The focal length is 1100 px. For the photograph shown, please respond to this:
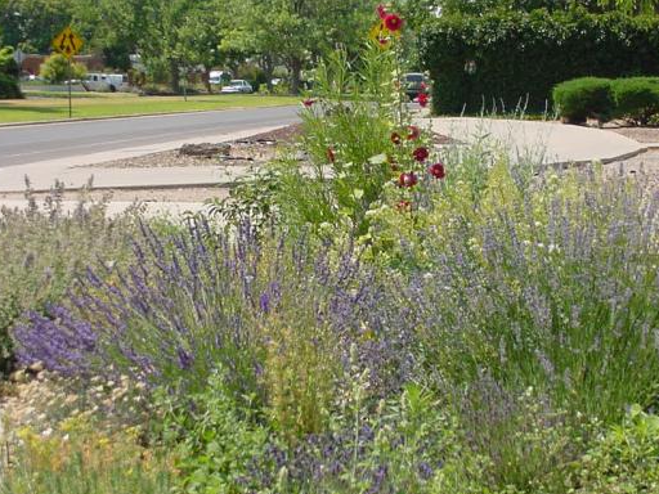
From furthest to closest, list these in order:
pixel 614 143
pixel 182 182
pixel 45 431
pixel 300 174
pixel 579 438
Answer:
pixel 614 143
pixel 182 182
pixel 300 174
pixel 45 431
pixel 579 438

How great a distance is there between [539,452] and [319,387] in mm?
882

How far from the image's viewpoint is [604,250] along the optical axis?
476cm

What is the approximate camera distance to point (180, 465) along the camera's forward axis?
147 inches

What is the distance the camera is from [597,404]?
4.07m

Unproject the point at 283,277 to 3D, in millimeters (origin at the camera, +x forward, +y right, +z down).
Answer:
(4999, -207, 137)

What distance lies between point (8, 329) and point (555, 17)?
32.6 m

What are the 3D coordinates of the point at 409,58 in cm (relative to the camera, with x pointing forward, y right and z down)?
(943, 69, -163)

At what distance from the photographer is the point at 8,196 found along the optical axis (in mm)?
15090

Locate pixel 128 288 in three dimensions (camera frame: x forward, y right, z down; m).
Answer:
(5.16, -0.94, 0.19)

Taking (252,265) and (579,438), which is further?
(252,265)

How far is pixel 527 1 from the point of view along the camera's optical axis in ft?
152

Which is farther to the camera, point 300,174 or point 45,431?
point 300,174

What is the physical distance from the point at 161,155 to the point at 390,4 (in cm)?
1259

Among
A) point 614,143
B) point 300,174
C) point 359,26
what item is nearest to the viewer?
point 300,174

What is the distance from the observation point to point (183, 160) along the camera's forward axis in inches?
793

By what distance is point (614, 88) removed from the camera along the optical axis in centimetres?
2899

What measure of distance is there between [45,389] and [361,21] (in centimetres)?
7408

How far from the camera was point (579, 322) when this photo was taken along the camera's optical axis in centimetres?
436

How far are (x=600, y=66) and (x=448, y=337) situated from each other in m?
32.7

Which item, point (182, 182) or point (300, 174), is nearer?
point (300, 174)

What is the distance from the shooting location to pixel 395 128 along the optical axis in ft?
25.7

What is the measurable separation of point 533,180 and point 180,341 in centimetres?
375
